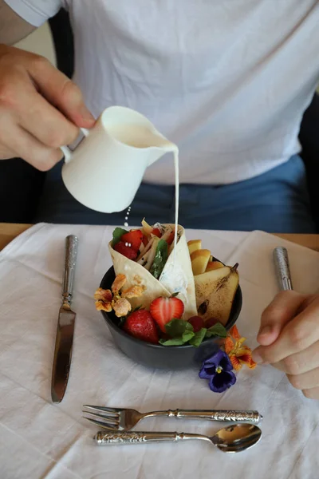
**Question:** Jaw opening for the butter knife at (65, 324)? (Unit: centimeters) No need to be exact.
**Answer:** 2 centimeters.

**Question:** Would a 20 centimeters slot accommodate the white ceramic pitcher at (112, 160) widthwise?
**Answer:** Yes.

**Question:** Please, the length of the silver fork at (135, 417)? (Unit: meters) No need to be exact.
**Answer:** 0.18 meters.

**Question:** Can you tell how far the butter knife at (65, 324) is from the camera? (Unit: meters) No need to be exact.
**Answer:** 0.83 meters.

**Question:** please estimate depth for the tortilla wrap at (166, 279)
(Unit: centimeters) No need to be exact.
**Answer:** 77 centimeters.

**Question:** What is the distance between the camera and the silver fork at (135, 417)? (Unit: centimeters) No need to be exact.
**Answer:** 73 centimeters.

